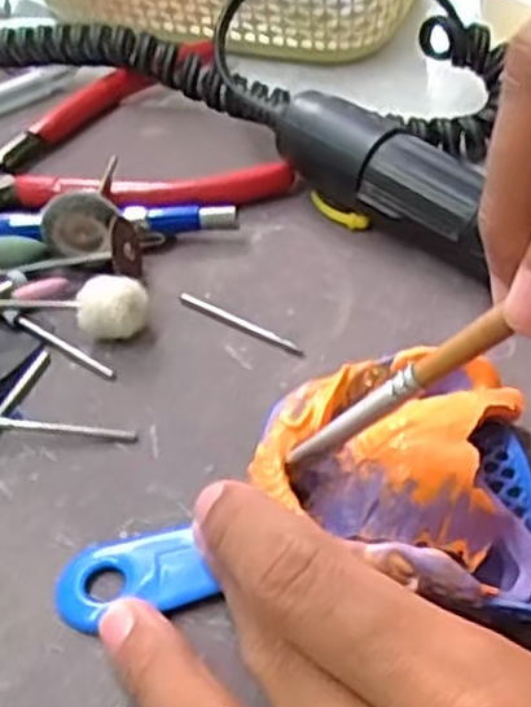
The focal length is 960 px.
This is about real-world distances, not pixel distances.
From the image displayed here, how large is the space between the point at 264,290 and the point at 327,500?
91 millimetres

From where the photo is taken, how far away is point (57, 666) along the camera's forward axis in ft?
0.682

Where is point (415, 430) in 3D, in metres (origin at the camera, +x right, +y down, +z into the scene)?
(0.033, 0.017, 0.209)

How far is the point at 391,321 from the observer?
0.278 meters

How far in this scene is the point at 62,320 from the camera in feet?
0.916

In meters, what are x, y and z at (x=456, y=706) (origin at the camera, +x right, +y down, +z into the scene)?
(0.028, 0.052, 0.137)

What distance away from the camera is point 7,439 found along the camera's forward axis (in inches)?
9.93

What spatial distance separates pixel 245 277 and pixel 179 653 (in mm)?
131

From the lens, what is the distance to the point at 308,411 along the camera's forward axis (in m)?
0.220

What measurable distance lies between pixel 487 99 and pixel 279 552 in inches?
8.95

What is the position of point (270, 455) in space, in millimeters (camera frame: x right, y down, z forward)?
(1, 23, 213)

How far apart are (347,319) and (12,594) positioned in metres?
0.119

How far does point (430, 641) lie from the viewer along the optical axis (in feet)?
0.480

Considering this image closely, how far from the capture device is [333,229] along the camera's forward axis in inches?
12.07

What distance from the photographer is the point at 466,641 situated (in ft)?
0.477

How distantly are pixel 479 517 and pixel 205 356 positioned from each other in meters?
0.098

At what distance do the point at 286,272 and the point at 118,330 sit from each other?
5.6 cm

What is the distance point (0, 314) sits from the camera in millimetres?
283
